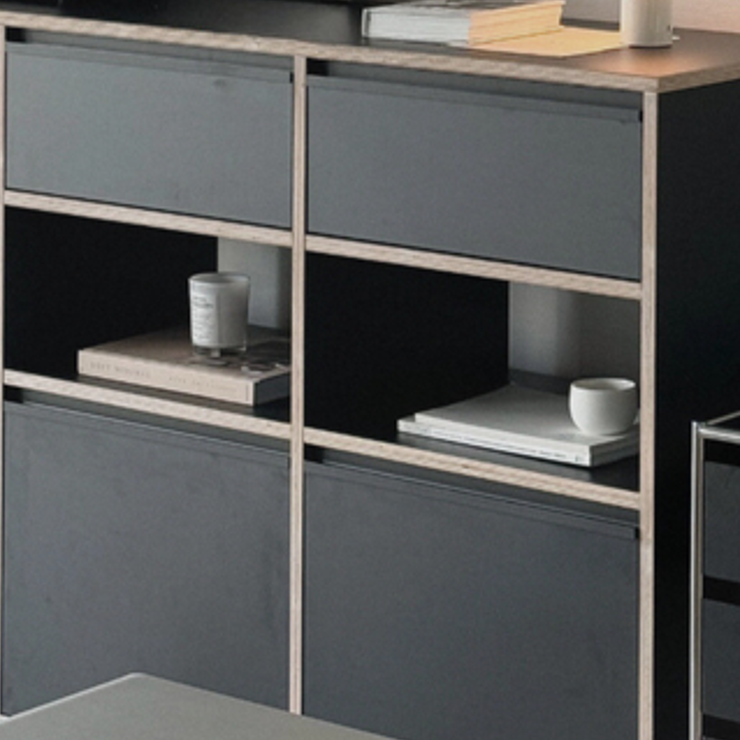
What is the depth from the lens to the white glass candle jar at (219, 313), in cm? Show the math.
Edge pixels: (219, 271), (219, 355)
Actual span across the view: about 11.9 cm
Span in the image = 355 - 271 = 84 px
Focal length: about 2520 px
Depth = focal length * actual span / span in the image = 2520 * 11.9 / 84 = 357.0 cm
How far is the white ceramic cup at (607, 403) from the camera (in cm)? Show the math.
Edge pixels: (568, 407), (638, 407)
Actual span across the view: about 8.7 cm
Span in the image = 638 - 568 = 70 px
Depth = focal length * actual span / span in the image = 2520 * 8.7 / 70 = 313.2 cm
